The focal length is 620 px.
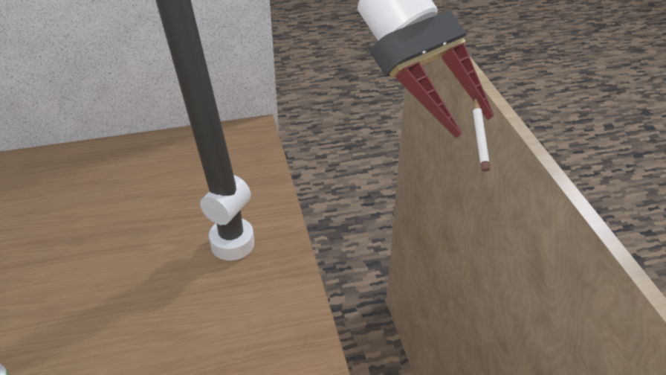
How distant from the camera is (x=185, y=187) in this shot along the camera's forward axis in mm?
1140

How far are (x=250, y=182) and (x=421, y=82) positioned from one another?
0.56 meters

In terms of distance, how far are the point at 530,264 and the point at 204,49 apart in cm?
70.5

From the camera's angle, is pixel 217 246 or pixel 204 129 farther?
pixel 217 246

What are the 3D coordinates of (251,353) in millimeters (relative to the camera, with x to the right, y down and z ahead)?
(-114, 233, 876)

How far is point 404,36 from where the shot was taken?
0.65 meters

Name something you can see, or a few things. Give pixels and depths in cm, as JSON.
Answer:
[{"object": "pen", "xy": [481, 137], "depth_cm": 66.1}]

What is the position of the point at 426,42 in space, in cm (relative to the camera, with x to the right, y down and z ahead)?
(9.9, -15.3, 65.8)

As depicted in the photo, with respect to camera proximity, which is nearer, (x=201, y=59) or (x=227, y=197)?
(x=201, y=59)

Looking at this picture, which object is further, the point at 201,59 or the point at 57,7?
the point at 57,7

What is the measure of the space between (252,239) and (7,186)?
49.4cm

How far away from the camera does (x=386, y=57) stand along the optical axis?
2.112 ft

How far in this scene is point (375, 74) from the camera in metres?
2.86

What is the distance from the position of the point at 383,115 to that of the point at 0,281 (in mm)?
1848

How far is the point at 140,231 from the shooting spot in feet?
3.47

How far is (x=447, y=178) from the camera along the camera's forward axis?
1209 mm

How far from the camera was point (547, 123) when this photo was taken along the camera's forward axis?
8.420 feet

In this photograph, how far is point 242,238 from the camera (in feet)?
3.26
